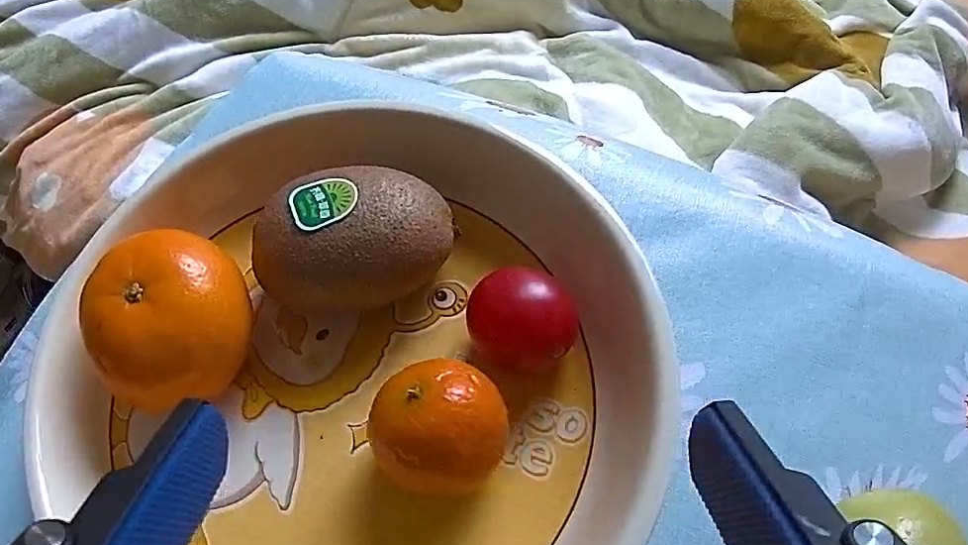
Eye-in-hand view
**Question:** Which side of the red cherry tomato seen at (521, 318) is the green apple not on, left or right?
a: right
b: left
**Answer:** b

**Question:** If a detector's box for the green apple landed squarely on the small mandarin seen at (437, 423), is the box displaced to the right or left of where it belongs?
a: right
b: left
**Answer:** b

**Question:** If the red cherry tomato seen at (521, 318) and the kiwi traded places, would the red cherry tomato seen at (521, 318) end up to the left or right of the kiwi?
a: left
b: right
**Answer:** a

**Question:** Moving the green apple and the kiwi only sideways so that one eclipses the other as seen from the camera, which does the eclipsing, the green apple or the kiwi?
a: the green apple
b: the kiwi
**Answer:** a

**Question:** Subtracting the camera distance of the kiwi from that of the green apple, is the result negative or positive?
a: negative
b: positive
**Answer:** a

